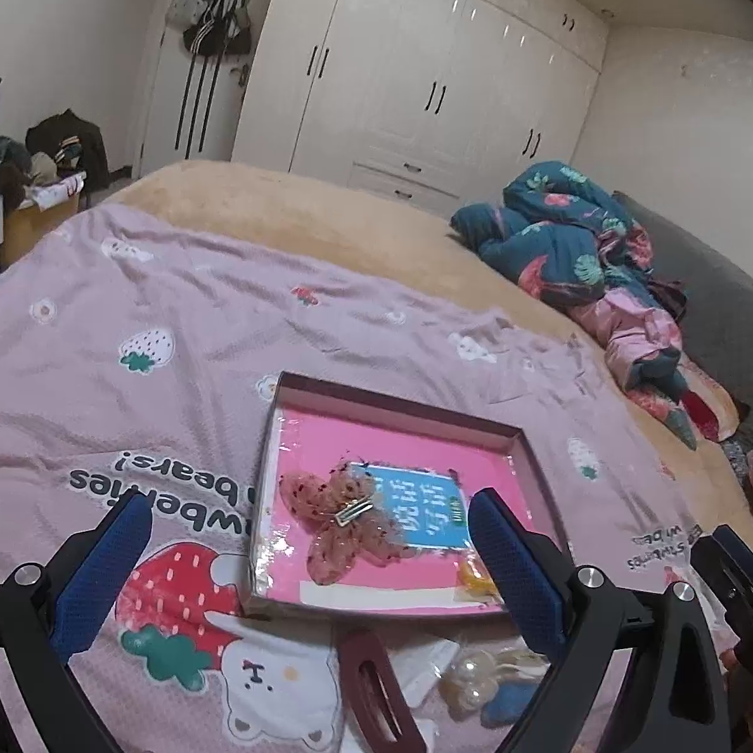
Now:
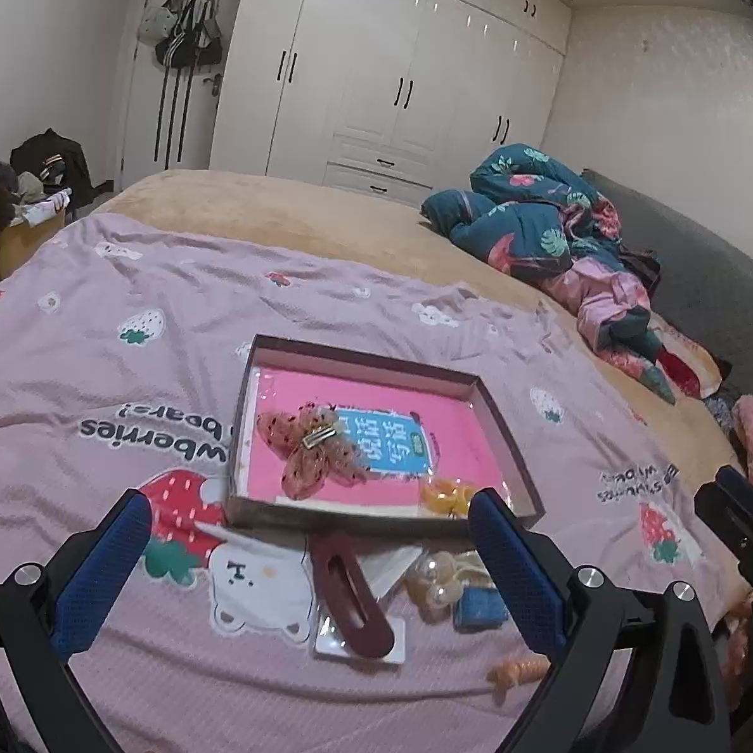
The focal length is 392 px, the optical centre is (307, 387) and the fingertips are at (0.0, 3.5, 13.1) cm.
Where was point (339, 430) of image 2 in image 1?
[376, 503]
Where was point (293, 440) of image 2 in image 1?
[323, 514]
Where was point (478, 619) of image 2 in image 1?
[509, 716]
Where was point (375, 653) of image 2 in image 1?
out of view
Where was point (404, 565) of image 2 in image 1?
[440, 665]
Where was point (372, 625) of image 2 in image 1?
[405, 740]
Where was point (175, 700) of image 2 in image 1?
out of view
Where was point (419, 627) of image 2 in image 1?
[447, 726]
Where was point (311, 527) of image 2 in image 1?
[339, 619]
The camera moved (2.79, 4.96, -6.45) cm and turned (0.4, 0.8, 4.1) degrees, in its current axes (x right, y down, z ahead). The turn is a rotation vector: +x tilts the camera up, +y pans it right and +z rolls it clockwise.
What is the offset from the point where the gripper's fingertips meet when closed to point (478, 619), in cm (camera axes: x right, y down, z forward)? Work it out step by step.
In image 1: (509, 716)
Lens distortion: too large to triangulate
Estimated depth: about 24.2 cm
Right of the camera: about 13.2 cm
Down from the camera: about 17.9 cm
From the fingertips = (right, down, depth) - fingertips = (13.2, 17.9, 24.2) - (0.0, 3.5, 13.1) = (13.2, 14.4, 11.1) cm
Would closing now pinch that exact spot? no
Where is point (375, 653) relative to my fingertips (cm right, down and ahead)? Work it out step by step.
In image 1: out of view, so can't triangulate
Estimated depth: about 20.8 cm
Right of the camera: about 4.4 cm
Down from the camera: about 17.2 cm
From the fingertips = (right, down, depth) - fingertips = (4.4, 17.2, 20.8) - (0.0, 3.5, 13.1) = (4.4, 13.7, 7.7) cm
Would closing now pinch that exact spot? no
